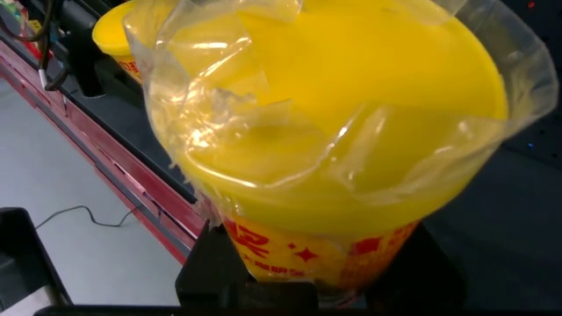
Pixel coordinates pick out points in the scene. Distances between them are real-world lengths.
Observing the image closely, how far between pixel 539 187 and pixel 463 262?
13.5cm

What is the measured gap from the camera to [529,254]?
271 millimetres

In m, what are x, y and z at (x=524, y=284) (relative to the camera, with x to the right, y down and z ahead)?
(0.212, 0.110, 0.254)

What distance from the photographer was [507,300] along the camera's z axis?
248mm

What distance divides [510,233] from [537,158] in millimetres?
116

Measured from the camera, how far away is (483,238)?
28.3cm

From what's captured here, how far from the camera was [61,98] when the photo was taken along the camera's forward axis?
20.97 inches

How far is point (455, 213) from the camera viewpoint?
30.2 centimetres

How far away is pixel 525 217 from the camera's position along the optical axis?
29.4 centimetres

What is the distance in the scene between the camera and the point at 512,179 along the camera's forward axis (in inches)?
12.71

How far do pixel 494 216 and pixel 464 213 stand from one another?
29 mm

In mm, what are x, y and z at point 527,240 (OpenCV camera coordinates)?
(236, 79, 279)

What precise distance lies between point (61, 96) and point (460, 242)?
0.655 meters

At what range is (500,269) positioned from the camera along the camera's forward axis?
0.263 meters

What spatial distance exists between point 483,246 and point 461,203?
4.8 cm

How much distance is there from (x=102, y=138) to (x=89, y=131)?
0.164ft

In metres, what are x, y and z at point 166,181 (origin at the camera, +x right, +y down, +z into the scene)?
(-0.144, 0.029, 0.368)

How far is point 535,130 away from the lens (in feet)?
1.061
